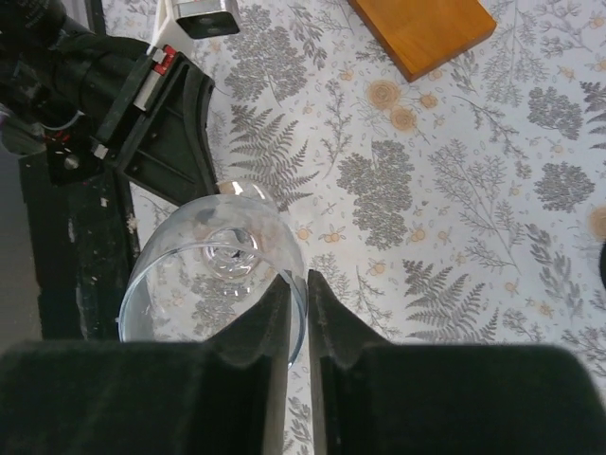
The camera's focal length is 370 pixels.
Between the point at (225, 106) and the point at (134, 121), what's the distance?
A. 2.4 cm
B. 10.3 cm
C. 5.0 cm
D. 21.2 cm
D.
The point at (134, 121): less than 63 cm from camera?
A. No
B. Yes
B.
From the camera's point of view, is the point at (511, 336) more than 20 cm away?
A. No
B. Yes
B.
